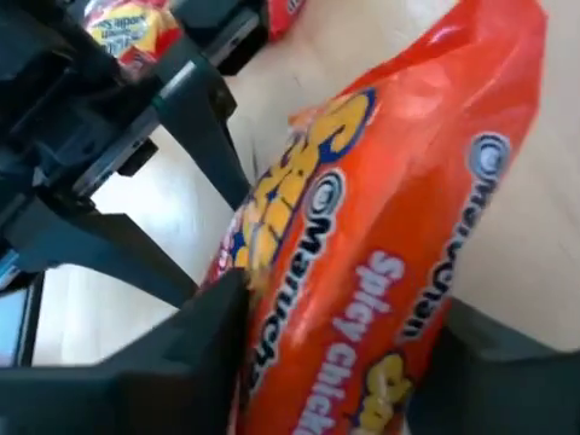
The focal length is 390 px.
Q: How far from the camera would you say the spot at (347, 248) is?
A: 6.5 centimeters
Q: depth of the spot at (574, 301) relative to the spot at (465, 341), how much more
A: 3.8 centimeters
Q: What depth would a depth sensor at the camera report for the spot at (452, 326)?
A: 7.1 centimeters
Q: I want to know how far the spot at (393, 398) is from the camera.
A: 7.1 centimeters
